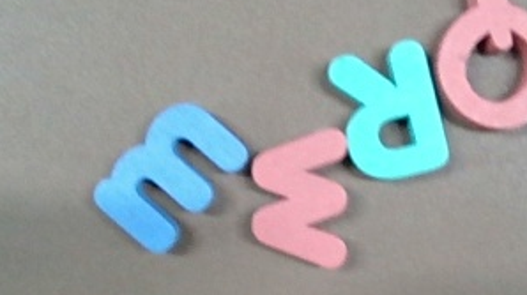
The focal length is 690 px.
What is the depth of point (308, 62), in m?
0.182
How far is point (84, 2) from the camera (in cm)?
17.8
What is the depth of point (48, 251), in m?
0.179
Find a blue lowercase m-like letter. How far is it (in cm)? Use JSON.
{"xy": [156, 163], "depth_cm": 17.3}
